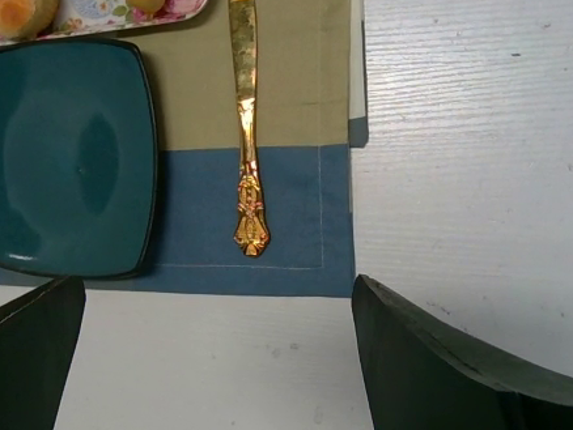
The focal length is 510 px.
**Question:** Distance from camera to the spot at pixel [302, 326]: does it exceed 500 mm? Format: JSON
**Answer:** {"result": false}

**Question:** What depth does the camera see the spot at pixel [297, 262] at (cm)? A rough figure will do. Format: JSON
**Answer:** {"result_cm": 36}

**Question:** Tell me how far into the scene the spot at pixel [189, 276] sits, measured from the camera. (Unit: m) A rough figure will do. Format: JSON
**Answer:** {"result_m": 0.38}

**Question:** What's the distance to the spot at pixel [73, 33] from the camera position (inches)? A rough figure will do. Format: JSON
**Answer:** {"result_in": 15}

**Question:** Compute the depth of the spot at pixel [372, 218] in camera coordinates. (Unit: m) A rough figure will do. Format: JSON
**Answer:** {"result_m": 0.35}

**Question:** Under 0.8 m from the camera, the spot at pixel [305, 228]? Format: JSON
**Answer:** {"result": true}

